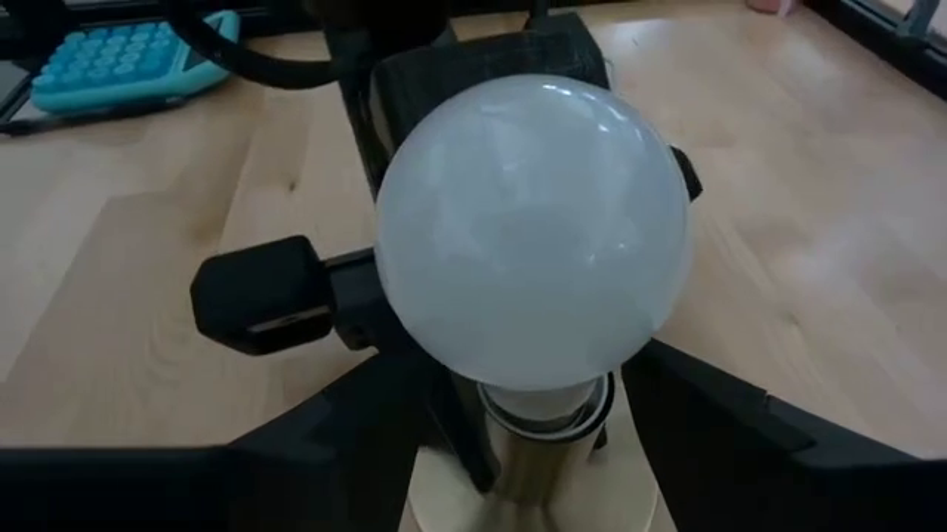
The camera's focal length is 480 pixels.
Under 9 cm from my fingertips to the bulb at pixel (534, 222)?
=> yes
